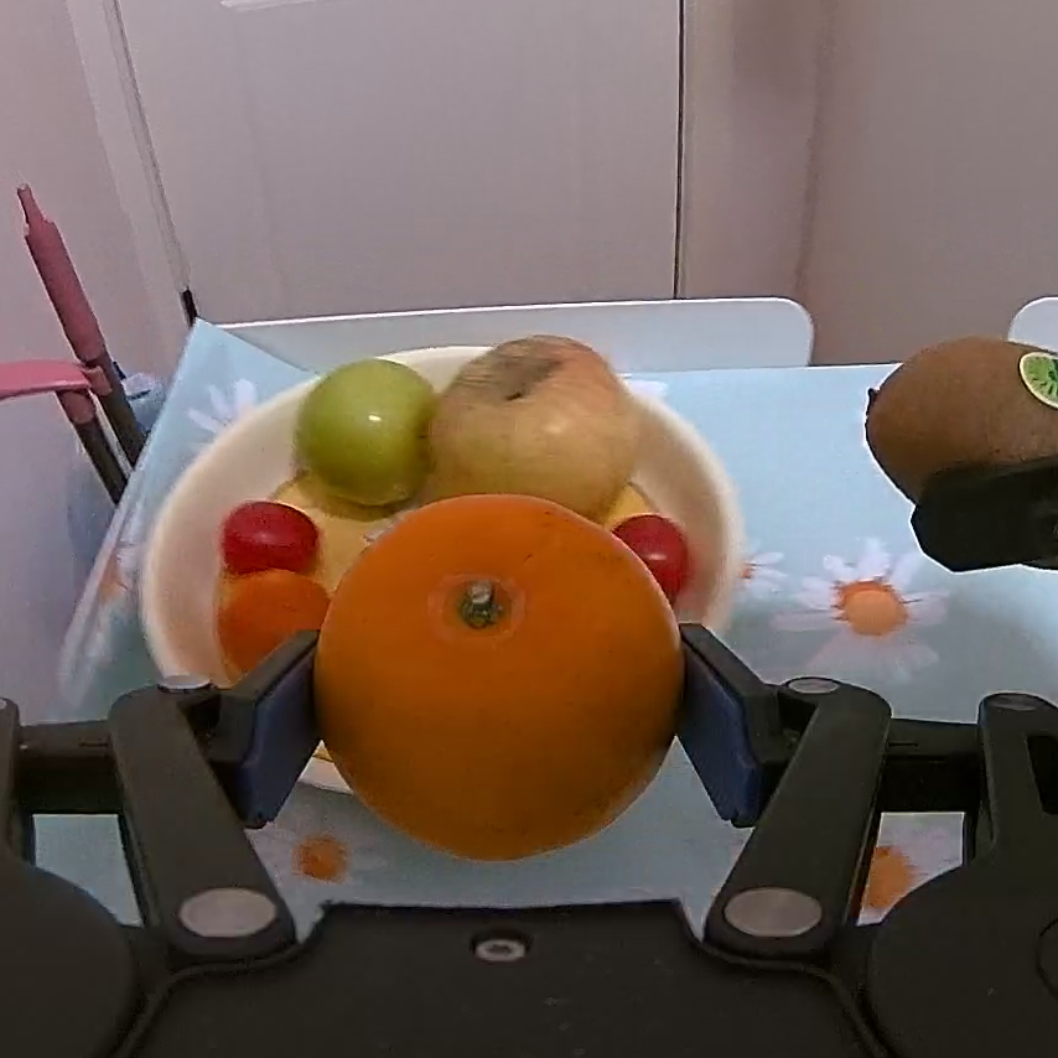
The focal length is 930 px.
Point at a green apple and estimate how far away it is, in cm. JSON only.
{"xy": [364, 420], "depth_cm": 32.3}
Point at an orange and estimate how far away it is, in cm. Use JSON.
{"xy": [496, 665], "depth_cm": 11.9}
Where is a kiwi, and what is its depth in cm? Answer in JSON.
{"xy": [963, 403], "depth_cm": 16.2}
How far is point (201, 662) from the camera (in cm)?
27.6
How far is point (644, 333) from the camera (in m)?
0.397
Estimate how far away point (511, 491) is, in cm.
29.4
